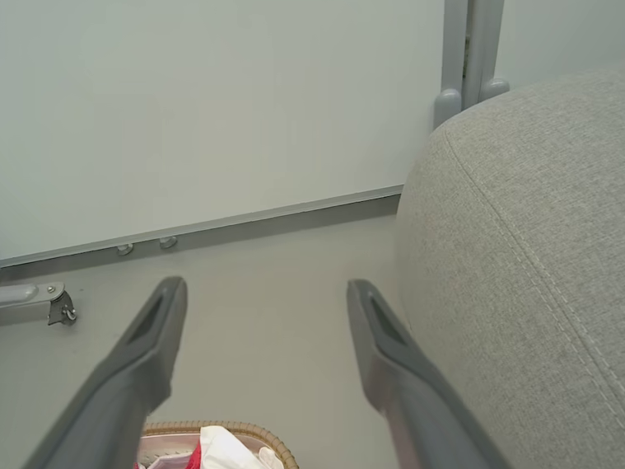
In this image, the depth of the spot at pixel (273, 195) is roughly 714 mm.
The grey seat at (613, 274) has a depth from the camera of 221 mm.
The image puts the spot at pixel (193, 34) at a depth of 537 mm.
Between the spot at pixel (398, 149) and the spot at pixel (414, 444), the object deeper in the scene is the spot at pixel (398, 149).
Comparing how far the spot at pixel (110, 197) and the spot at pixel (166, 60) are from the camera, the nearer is the spot at pixel (166, 60).
